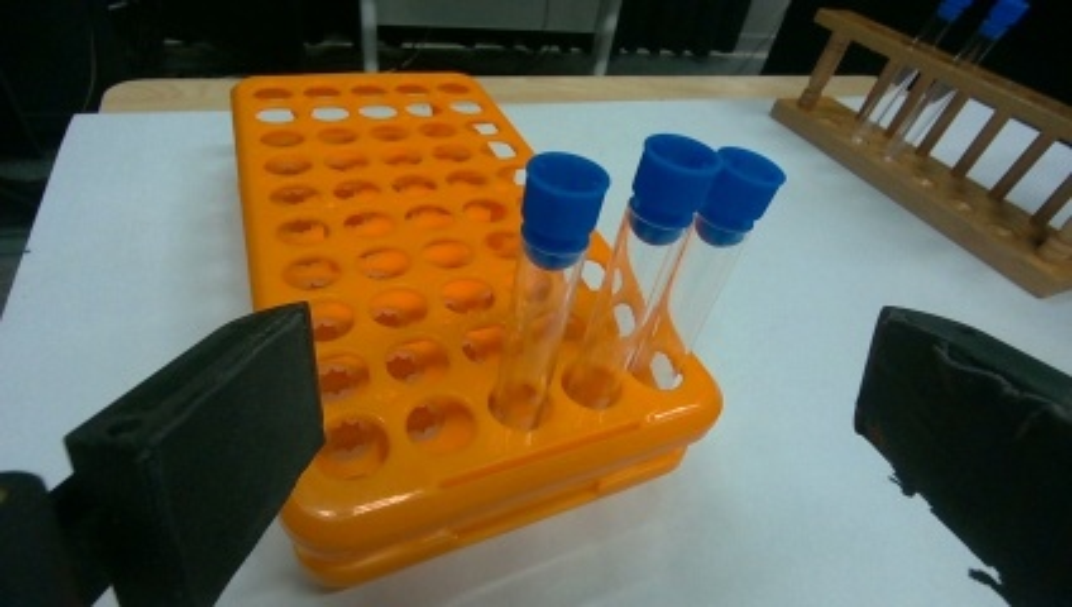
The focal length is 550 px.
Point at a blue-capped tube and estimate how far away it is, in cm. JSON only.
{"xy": [678, 160], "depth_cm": 11.5}
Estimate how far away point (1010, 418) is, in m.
0.064
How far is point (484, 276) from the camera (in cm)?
18.7
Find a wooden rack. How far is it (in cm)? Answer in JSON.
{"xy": [1010, 236], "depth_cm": 34.6}
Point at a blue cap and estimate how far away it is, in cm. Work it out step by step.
Position in the image: (567, 183)
Opposite edges: (538, 263), (574, 155)
Apparent span = √((574 − 538)² + (263 − 155)²) = 114 px
Real span ≈ 2.3 cm
Distance = focal length × real span / apparent span = 550 × 2.3 / 114 = 11.1 cm
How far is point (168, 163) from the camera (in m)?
0.289
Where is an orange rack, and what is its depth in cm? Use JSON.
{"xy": [385, 155], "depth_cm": 23.8}
